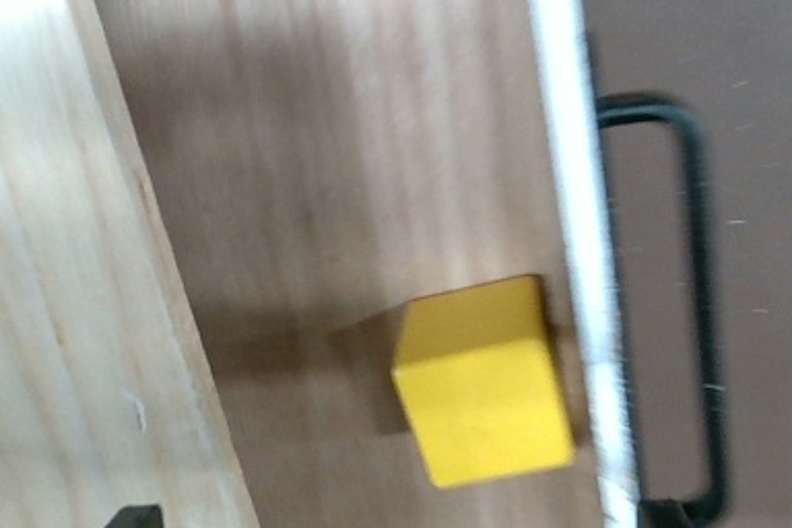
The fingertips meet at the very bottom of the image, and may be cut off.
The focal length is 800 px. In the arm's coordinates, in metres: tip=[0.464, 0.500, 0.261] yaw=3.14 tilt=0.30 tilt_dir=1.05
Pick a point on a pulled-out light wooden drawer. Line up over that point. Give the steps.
Pulled-out light wooden drawer: at (388, 244)
Where the gripper would land: (474, 261)
Offset right in the image ~ -0.031 m
Offset up in the image ~ 0.004 m
Image right, in the arm's axes = (cos(yaw), sin(yaw)) = (cos(3.14), sin(3.14)) = (-1.000, 0.002)
Image up, in the arm's axes = (-sin(yaw), cos(yaw)) = (-0.002, -1.000)
Move = offset right * image right + offset up * image up = -0.031 * (-1.000, 0.002) + 0.004 * (-0.002, -1.000) = (0.031, -0.004) m
Goal = tip + move = (0.464, 0.500) + (0.031, -0.004) = (0.495, 0.496) m
Distance to move = sqrt(0.031**2 + (-0.004)**2) = 0.031 m
Already lined up (within 0.02 m)? 0.031 >= 0.02, so no
